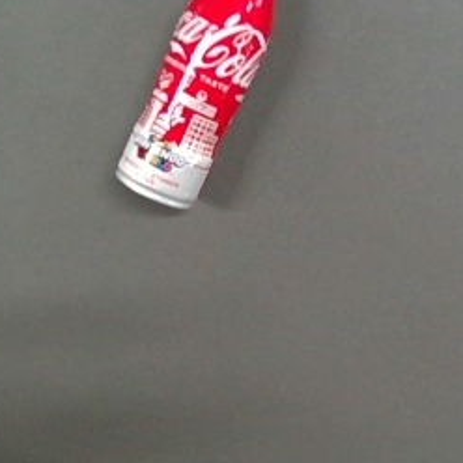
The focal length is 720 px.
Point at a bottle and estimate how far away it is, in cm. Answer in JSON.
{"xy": [221, 32], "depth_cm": 40.0}
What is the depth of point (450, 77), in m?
0.459
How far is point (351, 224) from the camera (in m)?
0.486
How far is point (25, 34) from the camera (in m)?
0.444
